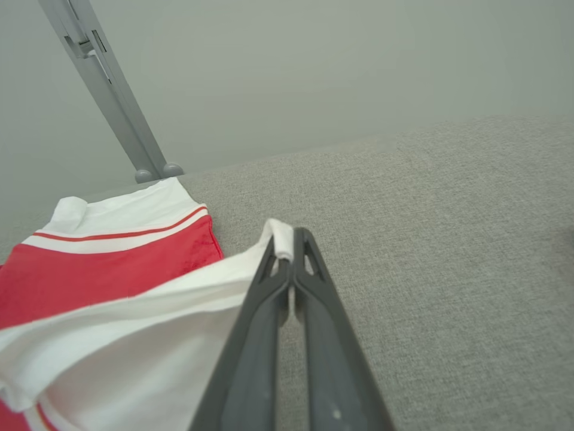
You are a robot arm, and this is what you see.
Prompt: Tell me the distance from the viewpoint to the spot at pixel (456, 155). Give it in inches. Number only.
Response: 10.6

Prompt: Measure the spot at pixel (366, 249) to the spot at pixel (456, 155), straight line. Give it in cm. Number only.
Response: 14.7

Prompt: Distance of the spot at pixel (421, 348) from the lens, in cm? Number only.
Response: 14.5

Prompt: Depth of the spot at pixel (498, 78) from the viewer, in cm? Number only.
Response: 57.5

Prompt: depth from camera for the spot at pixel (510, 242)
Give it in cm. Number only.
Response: 18.6

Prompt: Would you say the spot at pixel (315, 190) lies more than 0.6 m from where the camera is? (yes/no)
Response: no

